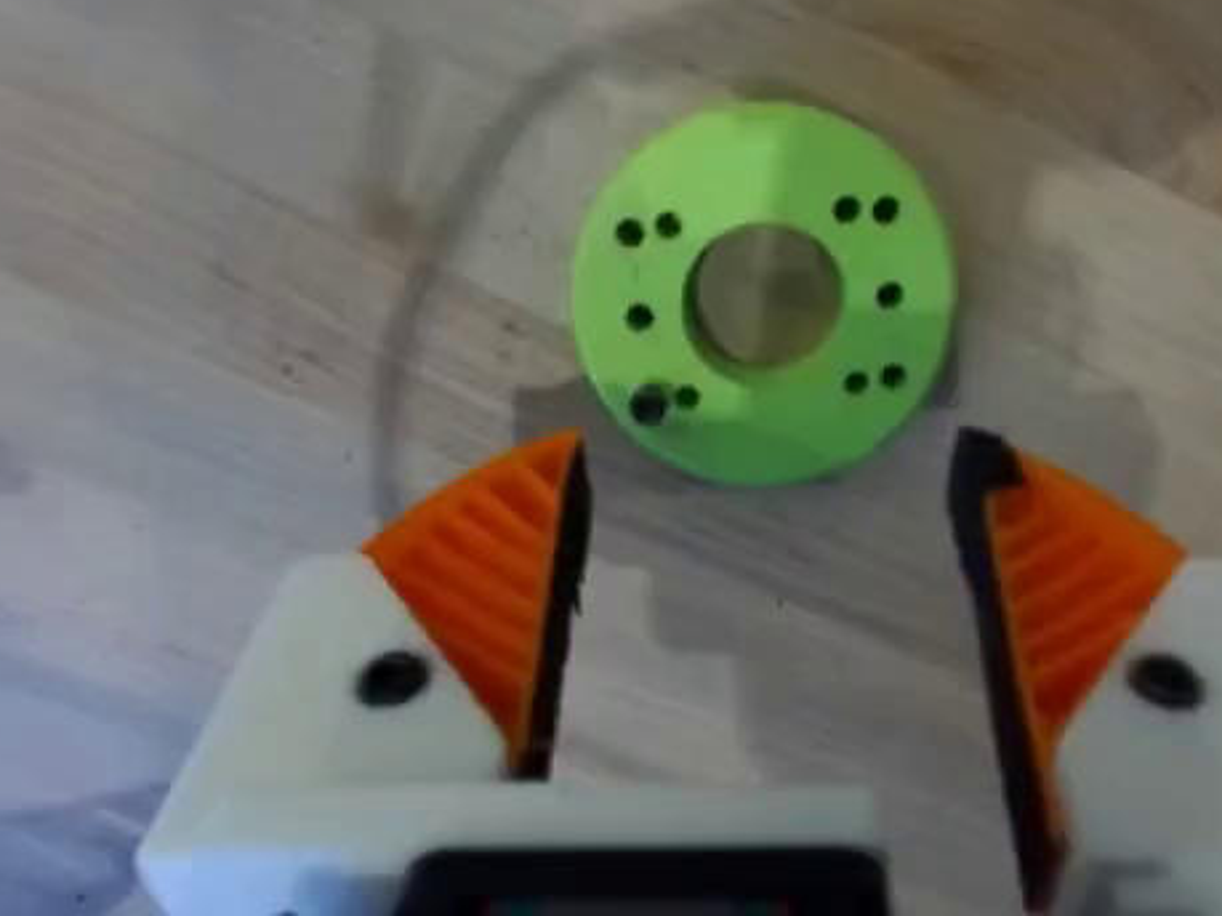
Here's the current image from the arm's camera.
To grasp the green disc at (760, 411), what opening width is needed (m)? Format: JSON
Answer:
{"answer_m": 0.086}
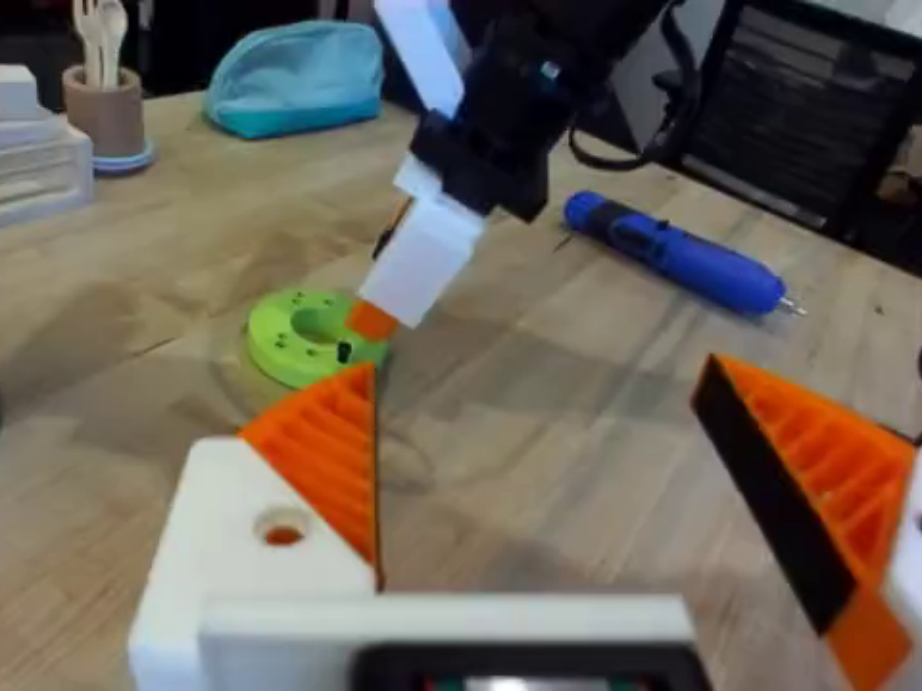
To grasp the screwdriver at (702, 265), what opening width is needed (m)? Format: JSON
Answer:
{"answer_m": 0.042}
